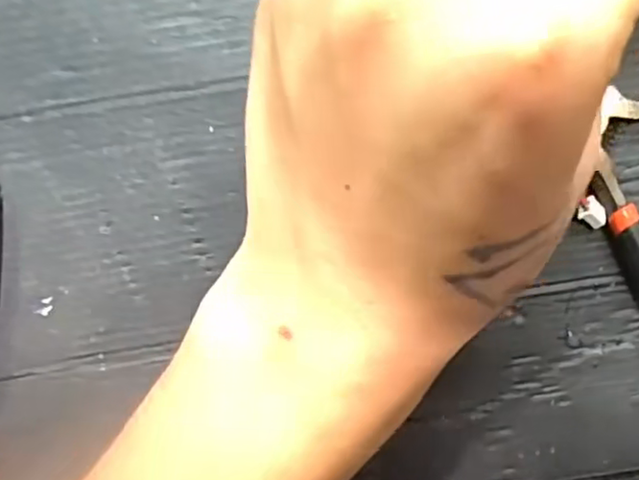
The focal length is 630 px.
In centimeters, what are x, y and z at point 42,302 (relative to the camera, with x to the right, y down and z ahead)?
(-8.8, 2.2, 22.2)

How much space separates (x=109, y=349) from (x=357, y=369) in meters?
0.12

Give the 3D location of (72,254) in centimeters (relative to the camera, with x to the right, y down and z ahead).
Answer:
(-7.8, 0.6, 22.0)

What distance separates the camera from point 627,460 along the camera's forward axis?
0.650 ft

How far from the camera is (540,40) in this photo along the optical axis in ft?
0.31

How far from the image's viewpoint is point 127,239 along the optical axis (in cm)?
21.8

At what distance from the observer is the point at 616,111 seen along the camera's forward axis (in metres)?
0.18

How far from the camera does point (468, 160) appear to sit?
10.4cm

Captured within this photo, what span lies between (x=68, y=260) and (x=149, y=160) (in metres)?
0.04

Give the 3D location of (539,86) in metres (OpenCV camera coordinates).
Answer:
(0.035, -0.024, 0.095)

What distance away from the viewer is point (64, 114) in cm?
21.8

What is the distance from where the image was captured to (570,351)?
19.8 centimetres

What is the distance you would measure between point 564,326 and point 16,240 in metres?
0.18

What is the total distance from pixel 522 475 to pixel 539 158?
139 millimetres

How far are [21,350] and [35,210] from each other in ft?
0.15

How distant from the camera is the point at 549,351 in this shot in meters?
0.20

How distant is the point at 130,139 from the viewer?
0.709ft
